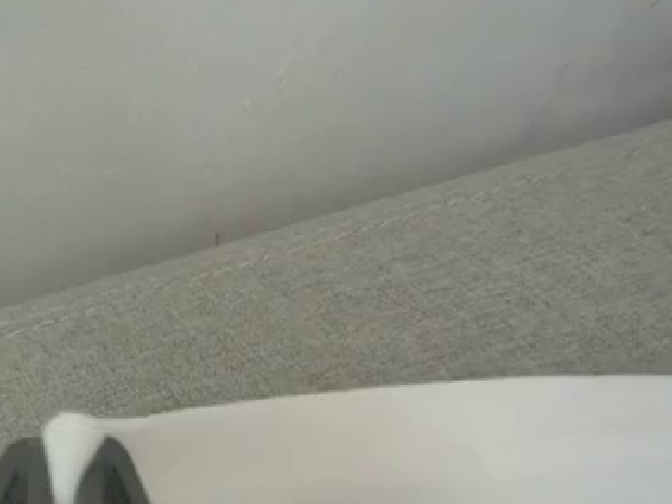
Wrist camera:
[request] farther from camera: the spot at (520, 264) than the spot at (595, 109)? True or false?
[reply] False
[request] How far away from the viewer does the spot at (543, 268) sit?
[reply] The depth is 23.4 centimeters.
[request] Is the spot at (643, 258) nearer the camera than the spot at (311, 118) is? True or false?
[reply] True
